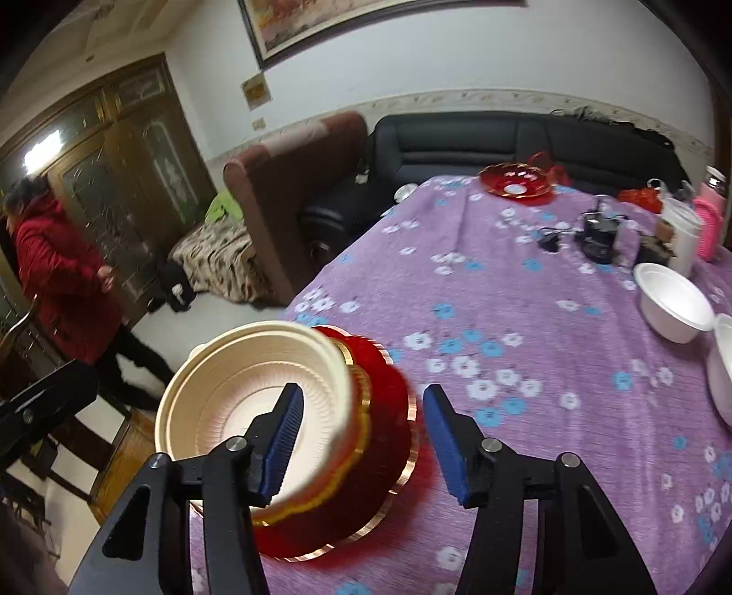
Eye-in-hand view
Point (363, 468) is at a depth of 14.9 cm.
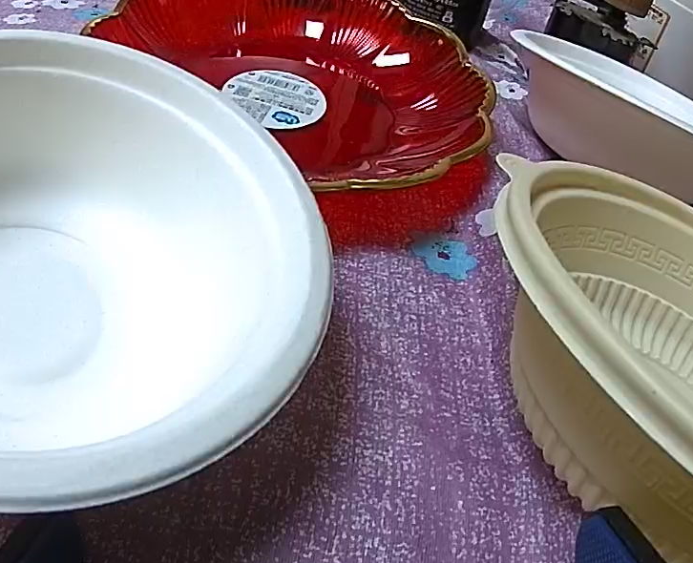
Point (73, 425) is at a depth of 11.5 cm.
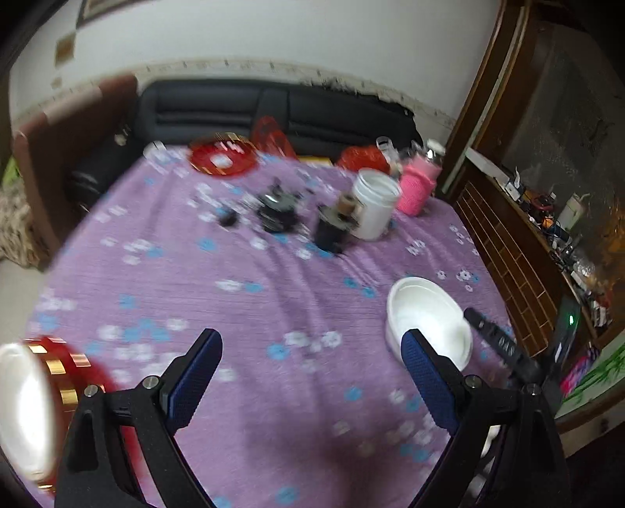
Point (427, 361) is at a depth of 8.7 cm.
